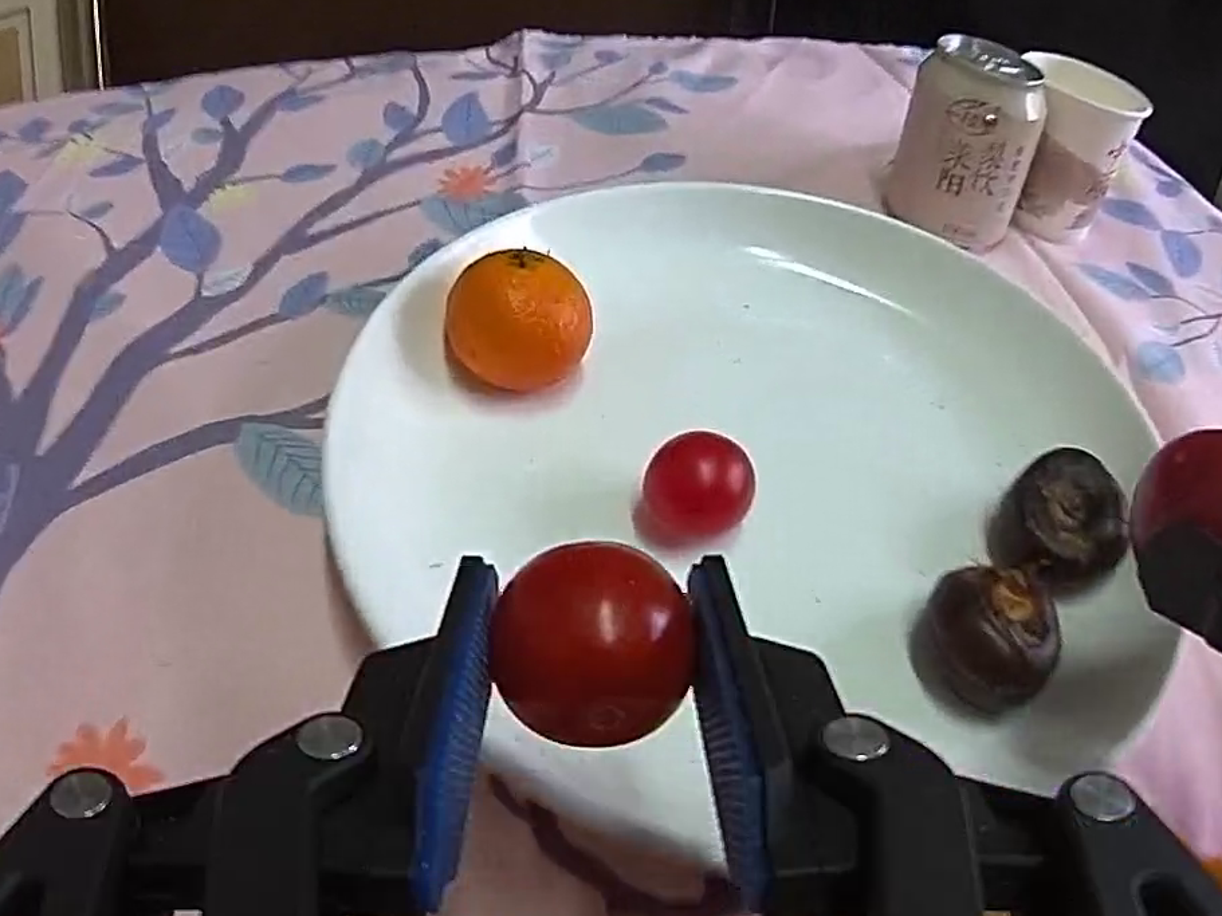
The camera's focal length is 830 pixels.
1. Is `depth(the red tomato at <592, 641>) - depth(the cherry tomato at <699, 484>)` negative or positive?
negative
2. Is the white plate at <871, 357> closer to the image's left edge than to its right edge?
no
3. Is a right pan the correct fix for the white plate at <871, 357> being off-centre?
yes
